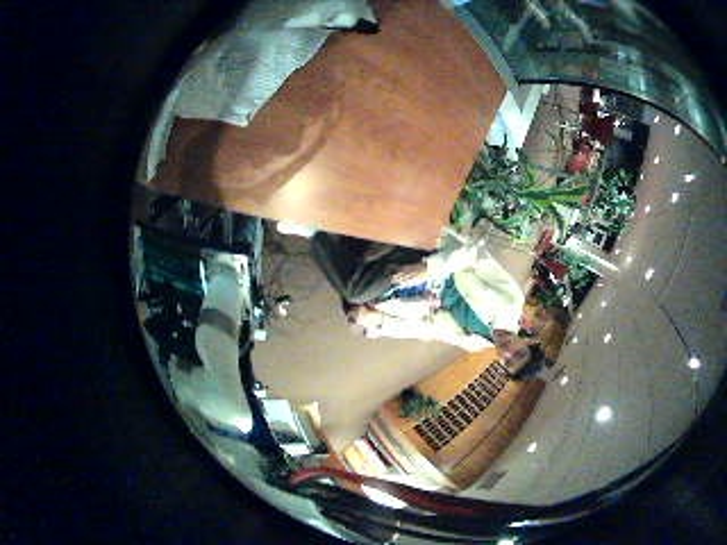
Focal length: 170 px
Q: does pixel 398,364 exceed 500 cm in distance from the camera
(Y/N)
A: N
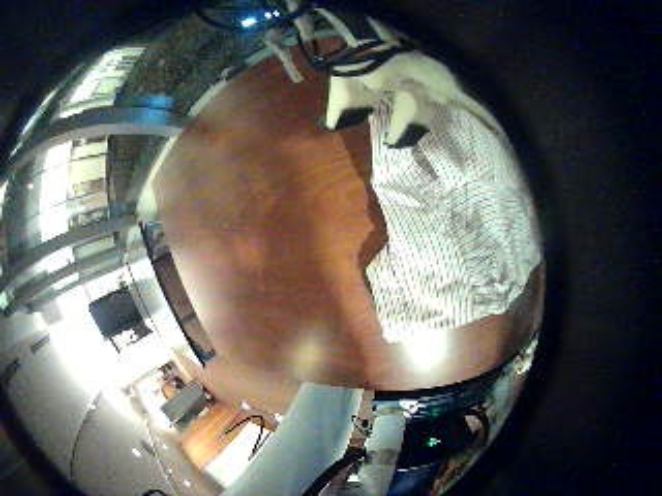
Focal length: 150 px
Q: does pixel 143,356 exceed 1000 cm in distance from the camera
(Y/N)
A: N
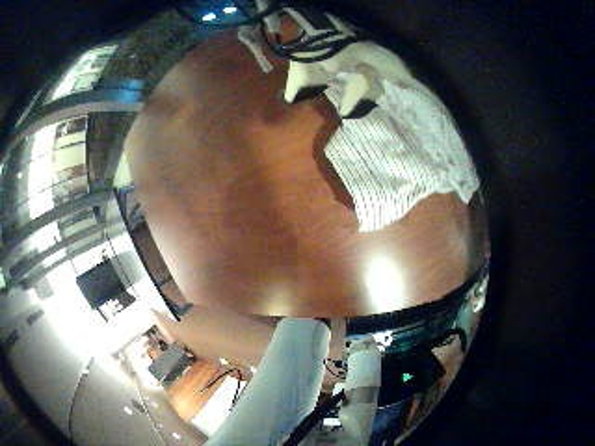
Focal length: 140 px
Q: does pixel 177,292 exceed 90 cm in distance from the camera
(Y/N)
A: Y
